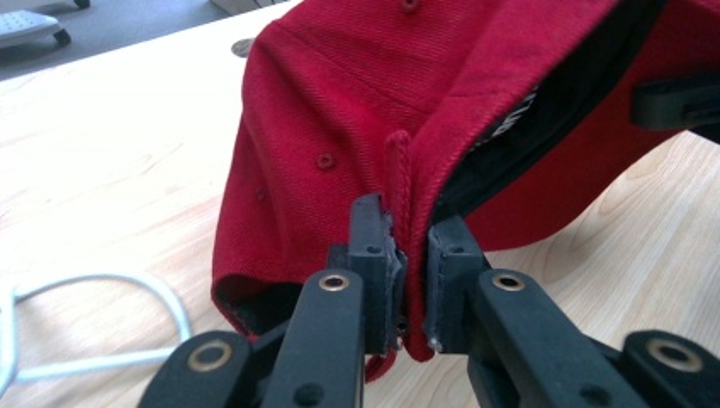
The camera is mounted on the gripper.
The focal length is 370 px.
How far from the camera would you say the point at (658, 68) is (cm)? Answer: Approx. 15.2 centimeters
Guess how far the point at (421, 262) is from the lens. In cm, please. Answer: Approx. 8.8 centimeters
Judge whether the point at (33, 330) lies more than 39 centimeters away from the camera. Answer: No
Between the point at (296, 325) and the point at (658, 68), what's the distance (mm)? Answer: Approx. 179 millimeters
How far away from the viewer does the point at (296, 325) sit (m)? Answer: Approx. 0.061 meters
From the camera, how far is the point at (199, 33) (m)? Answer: Approx. 0.434 meters
